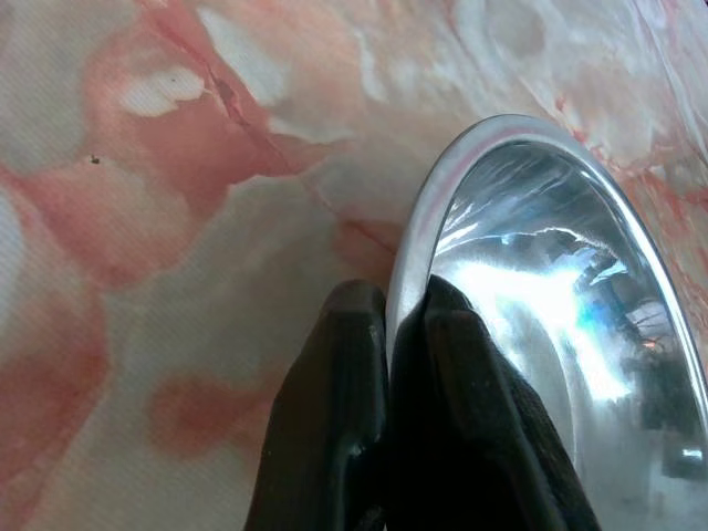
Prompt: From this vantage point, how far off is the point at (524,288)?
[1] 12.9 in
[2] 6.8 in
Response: [2]

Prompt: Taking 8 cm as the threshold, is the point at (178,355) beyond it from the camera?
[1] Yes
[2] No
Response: [1]

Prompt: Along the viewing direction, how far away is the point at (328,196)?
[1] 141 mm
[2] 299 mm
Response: [1]

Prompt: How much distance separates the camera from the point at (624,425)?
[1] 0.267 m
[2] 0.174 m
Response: [2]

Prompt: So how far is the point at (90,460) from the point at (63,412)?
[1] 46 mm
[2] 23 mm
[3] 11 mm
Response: [3]

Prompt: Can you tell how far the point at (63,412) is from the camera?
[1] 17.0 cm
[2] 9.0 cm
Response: [2]

